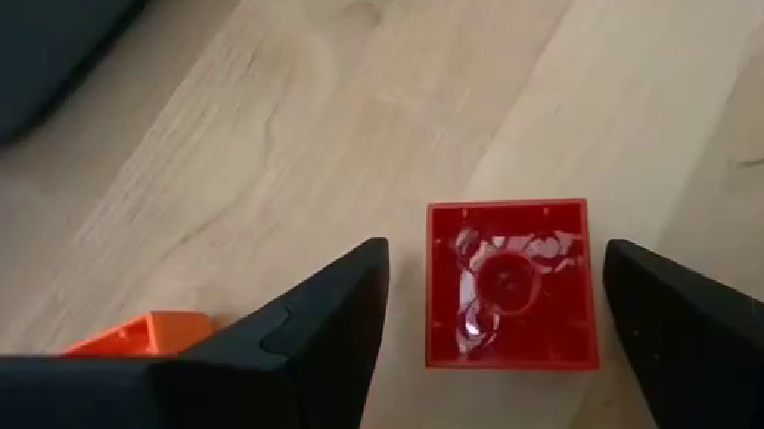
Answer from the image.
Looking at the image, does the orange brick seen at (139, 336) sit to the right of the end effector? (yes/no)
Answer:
No.
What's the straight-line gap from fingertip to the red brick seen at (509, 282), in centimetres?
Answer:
1.8 centimetres.
